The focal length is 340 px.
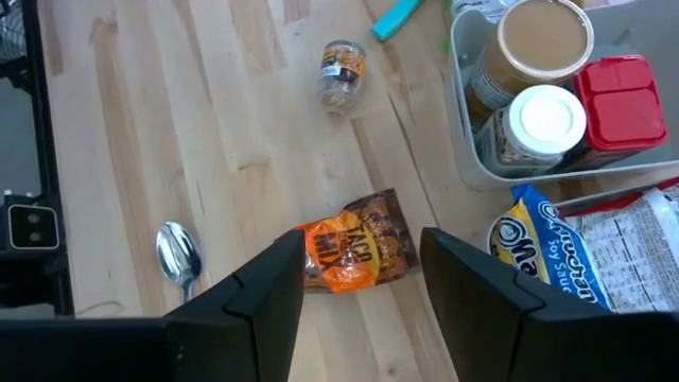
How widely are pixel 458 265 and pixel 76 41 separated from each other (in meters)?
0.502

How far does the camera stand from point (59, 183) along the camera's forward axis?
36.6cm

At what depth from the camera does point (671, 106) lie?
0.290 meters

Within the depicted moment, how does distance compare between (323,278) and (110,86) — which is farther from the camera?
(110,86)

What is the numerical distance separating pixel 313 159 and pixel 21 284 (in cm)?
31.9

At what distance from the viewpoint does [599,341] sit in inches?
1.71

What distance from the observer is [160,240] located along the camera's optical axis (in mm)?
318

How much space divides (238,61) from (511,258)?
1.049 ft

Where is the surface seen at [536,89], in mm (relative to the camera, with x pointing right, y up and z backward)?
(123, 60, -210)

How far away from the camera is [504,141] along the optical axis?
0.741 feet

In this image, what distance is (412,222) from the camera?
31.3 centimetres

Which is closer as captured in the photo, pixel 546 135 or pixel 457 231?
pixel 546 135

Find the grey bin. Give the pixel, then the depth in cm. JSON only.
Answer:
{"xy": [466, 126], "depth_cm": 24.4}

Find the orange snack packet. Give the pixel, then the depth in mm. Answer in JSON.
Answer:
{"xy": [355, 252], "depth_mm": 305}

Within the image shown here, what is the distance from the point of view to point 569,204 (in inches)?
9.63

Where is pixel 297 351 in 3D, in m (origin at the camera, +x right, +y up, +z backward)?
(-0.034, -0.145, -0.303)

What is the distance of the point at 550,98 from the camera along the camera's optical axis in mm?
207

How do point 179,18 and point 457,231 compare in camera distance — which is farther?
point 179,18

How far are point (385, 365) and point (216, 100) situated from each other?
0.998ft
